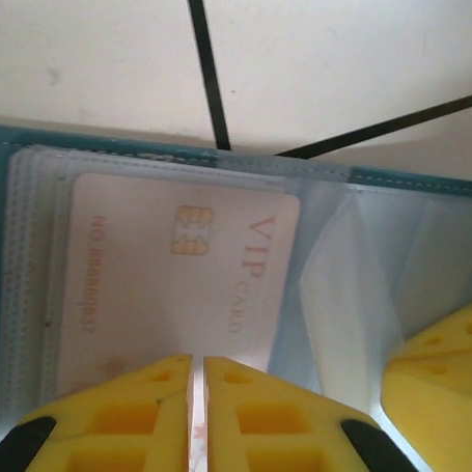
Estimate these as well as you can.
remaining gripper advance to the VIP card located at (164, 275) (cm)?

1.1 cm

The gripper needs to line up with the VIP card located at (164, 275); what side-to-side move does that take (cm)?

0.8 cm to the left

